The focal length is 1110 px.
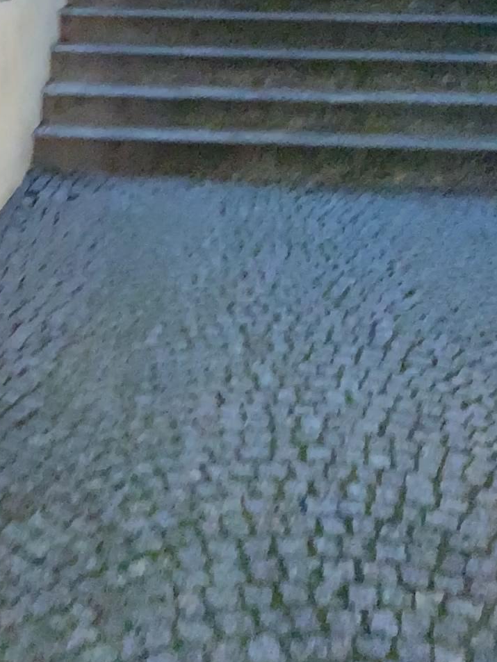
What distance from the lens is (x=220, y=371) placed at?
2853 mm

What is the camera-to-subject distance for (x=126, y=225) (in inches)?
154

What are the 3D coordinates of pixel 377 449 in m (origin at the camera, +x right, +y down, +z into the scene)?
(0.28, 0.26, 2.53)

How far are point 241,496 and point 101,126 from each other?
2798 millimetres

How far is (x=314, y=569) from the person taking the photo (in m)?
2.09

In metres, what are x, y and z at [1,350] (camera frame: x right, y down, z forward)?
(-0.64, 0.05, 2.85)

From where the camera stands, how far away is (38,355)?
2848mm

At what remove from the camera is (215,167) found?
4601 millimetres

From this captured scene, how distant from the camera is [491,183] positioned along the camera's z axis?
455cm

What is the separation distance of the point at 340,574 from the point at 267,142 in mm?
2949

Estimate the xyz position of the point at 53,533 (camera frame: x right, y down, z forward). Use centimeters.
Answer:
(-37, 38, 212)

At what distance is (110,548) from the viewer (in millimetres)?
2090

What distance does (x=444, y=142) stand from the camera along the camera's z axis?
4834mm

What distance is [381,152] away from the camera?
477 cm
